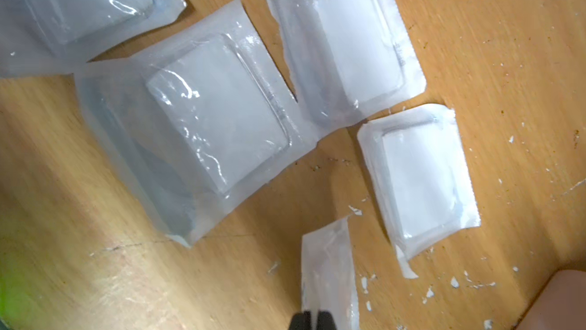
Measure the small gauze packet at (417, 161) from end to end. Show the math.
Physical size ≈ 9.7 cm
Opposite edges: (402, 112), (441, 239)
Size in the image = √((441 − 402)² + (239 − 112)²) = 133 px
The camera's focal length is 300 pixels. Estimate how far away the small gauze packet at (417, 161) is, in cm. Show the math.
Depth = focal length × physical size / size in the image = 300 × 9.7 / 133 = 21.9 cm
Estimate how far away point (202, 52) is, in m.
0.176
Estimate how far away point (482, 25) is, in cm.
26.5
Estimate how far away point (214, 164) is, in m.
0.178
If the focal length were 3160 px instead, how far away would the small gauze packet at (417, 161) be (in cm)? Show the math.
Depth = focal length × physical size / size in the image = 3160 × 9.7 / 133 = 230.5 cm
